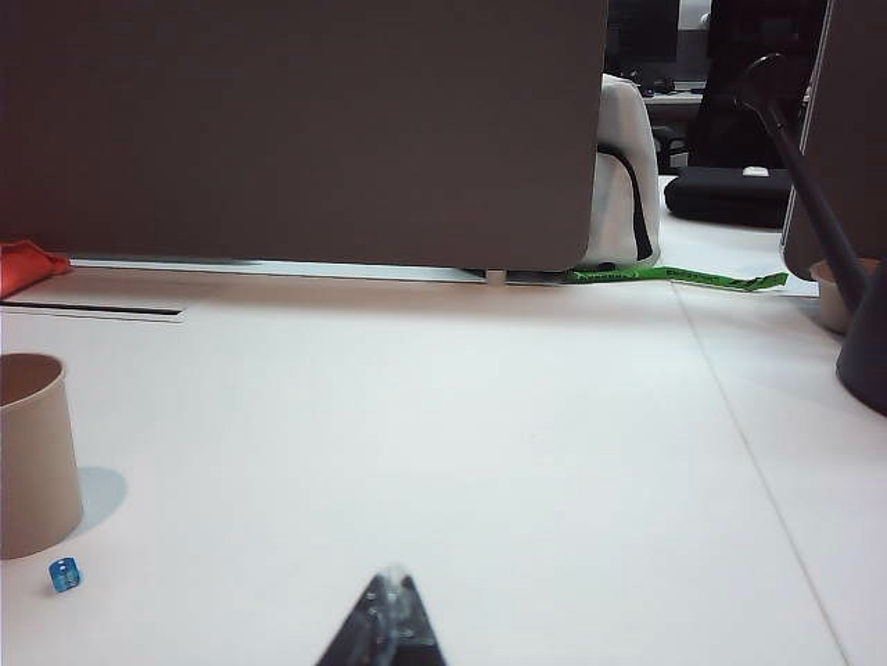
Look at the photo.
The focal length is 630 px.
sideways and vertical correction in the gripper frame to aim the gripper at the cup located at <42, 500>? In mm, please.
Shift 212 mm to the left and 170 mm down.
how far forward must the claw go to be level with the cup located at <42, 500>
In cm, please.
17.3 cm ahead.
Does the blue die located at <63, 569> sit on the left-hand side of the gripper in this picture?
Yes.
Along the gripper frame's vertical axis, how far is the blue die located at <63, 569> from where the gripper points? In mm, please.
It's 186 mm down.
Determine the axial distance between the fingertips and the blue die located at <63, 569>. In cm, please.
Around 14.1 cm forward.
